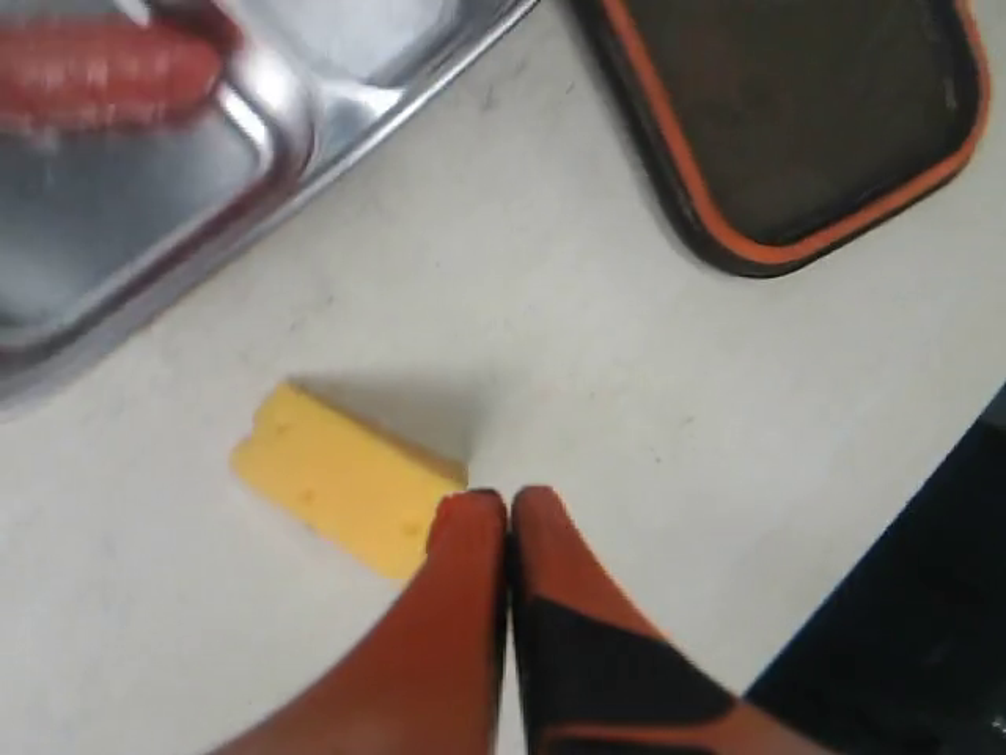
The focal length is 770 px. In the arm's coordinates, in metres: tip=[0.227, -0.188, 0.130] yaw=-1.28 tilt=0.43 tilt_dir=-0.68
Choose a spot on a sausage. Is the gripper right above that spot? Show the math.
Sausage: pixel (102, 71)
Going straight down, the gripper lands at: (356, 397)
Error right in the image ≈ -0.065 m
Error up in the image ≈ 0.091 m
Image right, in the arm's axes = (cos(yaw), sin(yaw)) = (cos(-1.28), sin(-1.28)) = (0.287, -0.958)
Image up, in the arm's axes = (-sin(yaw), cos(yaw)) = (0.958, 0.287)
Move = error right × image right + error up × image up = -0.065 × (0.287, -0.958) + 0.091 × (0.958, 0.287) = (0.069, 0.088) m
New position = tip + move = (0.227, -0.188) + (0.069, 0.088) = (0.296, -0.100) m
Distance to move = √(0.069² + 0.088²) = 0.112 m
Lined up (within 0.02 m)? 0.112 ≥ 0.02, so no
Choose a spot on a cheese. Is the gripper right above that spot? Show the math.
Cheese: pixel (365, 488)
Going straight down, the gripper lands at: (356, 397)
Error right in the image ≈ -0.003 m
Error up in the image ≈ -0.020 m
Image right, in the arm's axes = (cos(yaw), sin(yaw)) = (cos(-1.28), sin(-1.28)) = (0.287, -0.958)
Image up, in the arm's axes = (-sin(yaw), cos(yaw)) = (0.958, 0.287)
Move = error right × image right + error up × image up = -0.003 × (0.287, -0.958) + (-0.020) × (0.958, 0.287) = (-0.020, -0.003) m
New position = tip + move = (0.227, -0.188) + (-0.020, -0.003) = (0.207, -0.191) m
Distance to move = √((-0.020)² + (-0.003)²) = 0.02022 m
Lined up (within 0.02 m)? 0.02022 ≥ 0.02, so no
